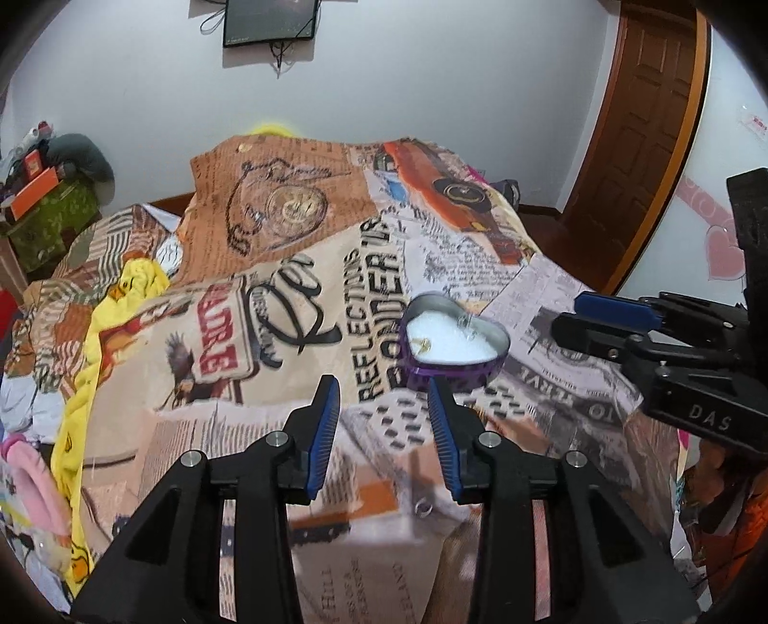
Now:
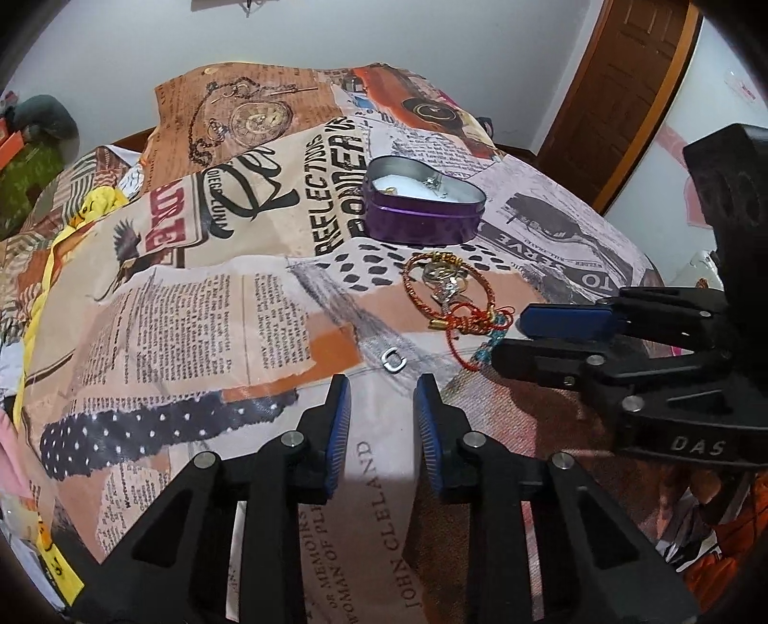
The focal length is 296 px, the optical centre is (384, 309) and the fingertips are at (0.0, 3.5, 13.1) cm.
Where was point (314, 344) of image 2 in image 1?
[361, 490]
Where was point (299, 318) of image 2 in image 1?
[349, 466]
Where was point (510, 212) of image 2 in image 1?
[533, 336]
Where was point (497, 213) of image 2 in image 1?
[520, 342]
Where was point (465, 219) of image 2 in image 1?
[492, 362]
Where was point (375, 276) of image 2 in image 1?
[410, 434]
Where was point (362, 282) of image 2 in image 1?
[400, 438]
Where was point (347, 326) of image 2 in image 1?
[388, 480]
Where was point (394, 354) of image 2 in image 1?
[423, 504]
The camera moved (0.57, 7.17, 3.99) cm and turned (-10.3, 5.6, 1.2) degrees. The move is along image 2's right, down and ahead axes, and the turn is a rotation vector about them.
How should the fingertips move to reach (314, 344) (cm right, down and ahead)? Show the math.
Match in image 1: (361, 490)
Lens distortion: too large to triangulate
Depth by eye ~ 14.9 cm
Right of the camera = (x - centre x) * depth / focal length = (314 - 384) * 14.9 / 296 = -3.5 cm
Down from the camera = (y - centre y) * depth / focal length = (344 - 309) * 14.9 / 296 = 1.8 cm
Offset = (right, down, depth) - fingertips = (-3.5, 1.8, 14.9) - (0.0, 3.5, 13.1) = (-3.5, -1.7, 1.8) cm
Between the fingers? no
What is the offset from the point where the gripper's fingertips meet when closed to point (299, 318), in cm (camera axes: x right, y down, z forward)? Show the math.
Match in image 1: (349, 466)
Lens distortion: too large to triangulate
Depth by eye ~ 16.0 cm
Right of the camera ~ -4.8 cm
Down from the camera ~ 0.5 cm
Offset = (right, down, depth) - fingertips = (-4.8, 0.5, 16.0) - (0.0, 3.5, 13.1) = (-4.8, -3.0, 2.9) cm
Between the fingers? no
